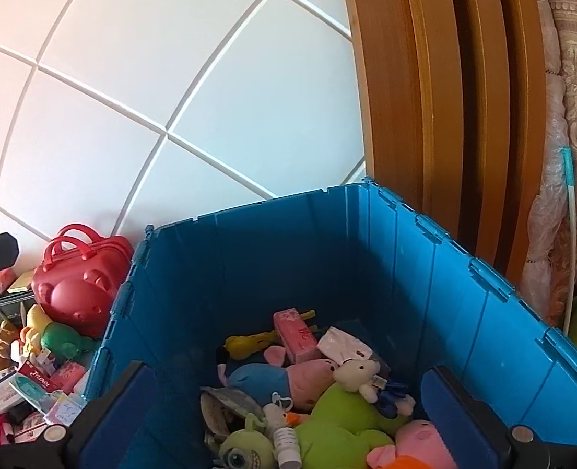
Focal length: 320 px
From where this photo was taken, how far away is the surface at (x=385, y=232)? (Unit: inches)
I'd estimate 19.3 in.
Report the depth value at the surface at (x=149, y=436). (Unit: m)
Estimated at 0.246 m.
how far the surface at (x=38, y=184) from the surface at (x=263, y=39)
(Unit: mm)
Around 657 mm.
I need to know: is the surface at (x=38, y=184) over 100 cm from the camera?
No
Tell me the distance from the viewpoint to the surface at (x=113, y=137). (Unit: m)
About 0.643 m from the camera.
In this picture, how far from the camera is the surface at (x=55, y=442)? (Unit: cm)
That's 5.5 cm.
